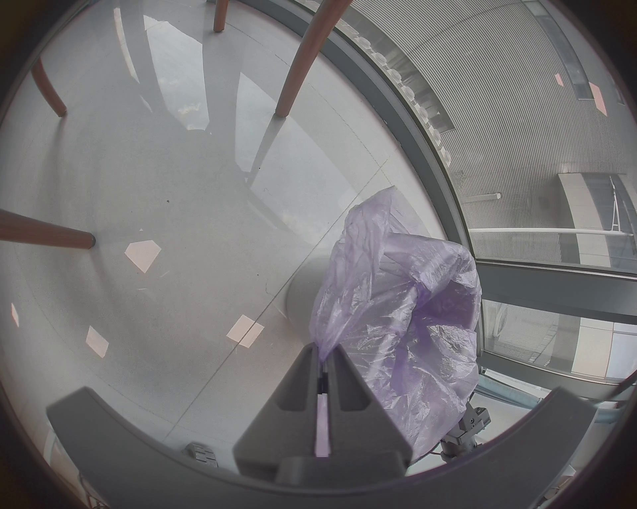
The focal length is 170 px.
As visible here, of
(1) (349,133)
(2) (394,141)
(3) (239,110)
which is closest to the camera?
(3) (239,110)

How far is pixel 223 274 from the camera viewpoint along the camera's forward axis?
0.262 meters

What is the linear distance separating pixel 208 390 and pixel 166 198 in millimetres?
362

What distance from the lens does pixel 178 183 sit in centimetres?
21.7

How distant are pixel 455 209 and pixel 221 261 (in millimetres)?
725

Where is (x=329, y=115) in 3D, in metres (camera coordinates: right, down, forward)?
(0.026, -0.318, 0.324)

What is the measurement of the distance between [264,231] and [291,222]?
0.050 meters

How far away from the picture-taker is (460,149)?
14.98 inches

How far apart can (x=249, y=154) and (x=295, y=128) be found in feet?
0.362

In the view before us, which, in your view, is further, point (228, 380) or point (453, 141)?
point (453, 141)

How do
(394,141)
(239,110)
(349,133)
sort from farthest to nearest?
(394,141), (349,133), (239,110)

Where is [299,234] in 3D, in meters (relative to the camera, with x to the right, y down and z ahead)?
(-0.034, -0.039, 0.317)

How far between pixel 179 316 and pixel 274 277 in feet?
0.593

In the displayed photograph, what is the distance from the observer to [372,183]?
38.8 centimetres

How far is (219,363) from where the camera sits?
0.859 ft

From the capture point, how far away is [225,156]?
0.246 metres

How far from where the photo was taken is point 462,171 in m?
0.425

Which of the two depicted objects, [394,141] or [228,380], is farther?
[394,141]

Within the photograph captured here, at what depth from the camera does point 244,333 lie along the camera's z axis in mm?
282

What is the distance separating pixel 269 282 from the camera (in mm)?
298

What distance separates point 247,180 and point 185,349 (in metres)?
0.317

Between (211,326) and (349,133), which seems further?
(349,133)

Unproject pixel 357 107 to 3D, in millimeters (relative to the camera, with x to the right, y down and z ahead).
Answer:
(102, -384, 357)
